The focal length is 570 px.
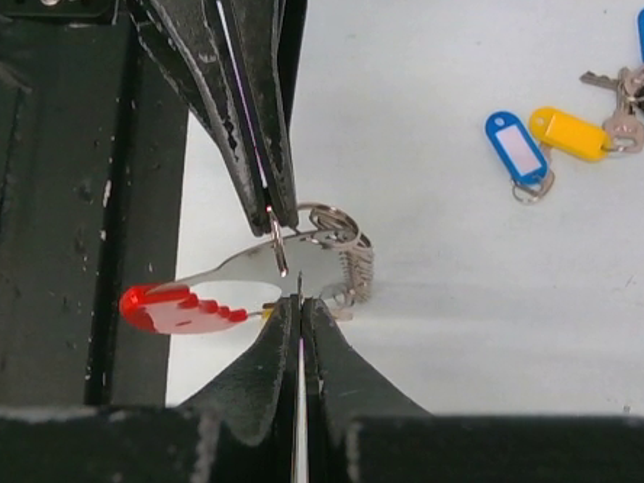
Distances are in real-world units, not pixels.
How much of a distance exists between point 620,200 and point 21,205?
345mm

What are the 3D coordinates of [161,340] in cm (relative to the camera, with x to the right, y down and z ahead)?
(-8.8, 5.4, 30.9)

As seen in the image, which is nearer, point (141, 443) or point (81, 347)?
point (141, 443)

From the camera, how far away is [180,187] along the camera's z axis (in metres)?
0.332

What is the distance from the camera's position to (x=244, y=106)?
0.420ft

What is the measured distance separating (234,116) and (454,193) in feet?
0.738

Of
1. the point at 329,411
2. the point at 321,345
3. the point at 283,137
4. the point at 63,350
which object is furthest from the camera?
the point at 63,350

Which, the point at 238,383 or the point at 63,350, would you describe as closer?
the point at 238,383

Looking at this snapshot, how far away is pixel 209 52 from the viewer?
12.2cm

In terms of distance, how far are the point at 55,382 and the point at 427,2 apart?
1.028ft

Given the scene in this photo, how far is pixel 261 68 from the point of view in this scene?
126 millimetres

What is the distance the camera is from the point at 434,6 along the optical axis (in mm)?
359

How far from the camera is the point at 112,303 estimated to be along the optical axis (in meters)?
0.313

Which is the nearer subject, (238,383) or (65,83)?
(238,383)

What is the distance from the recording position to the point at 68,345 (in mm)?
301

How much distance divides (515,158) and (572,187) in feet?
0.124

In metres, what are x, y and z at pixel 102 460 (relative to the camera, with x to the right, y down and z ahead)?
(-0.013, 0.013, 0.032)

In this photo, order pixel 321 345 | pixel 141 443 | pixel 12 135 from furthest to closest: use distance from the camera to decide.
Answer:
pixel 12 135
pixel 321 345
pixel 141 443

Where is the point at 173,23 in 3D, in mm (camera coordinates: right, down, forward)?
(-32, -47, 120)

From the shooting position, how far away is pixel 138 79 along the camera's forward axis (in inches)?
13.69

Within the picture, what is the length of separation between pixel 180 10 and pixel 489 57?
275mm

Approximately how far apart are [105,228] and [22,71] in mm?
111

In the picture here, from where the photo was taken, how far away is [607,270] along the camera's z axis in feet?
1.065
